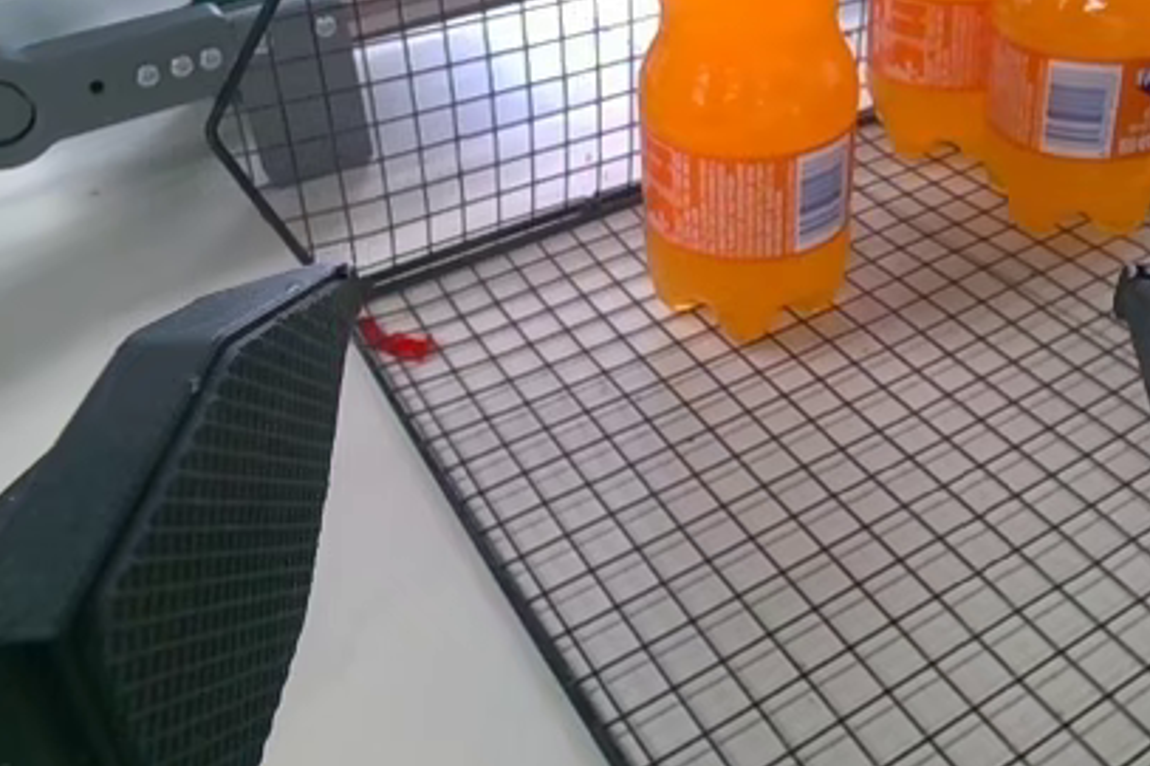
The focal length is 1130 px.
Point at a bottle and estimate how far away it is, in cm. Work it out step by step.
Location: (750, 80)
Opposite edges: (654, 43), (846, 43)
Span in pixels = 846 - 654 = 192 px
True span ≈ 5.1 cm
Depth = focal length * true span / span in pixels = 1130 * 5.1 / 192 = 30.0 cm
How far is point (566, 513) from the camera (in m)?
0.283
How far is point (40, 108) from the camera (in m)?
0.372
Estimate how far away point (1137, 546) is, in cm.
26.3
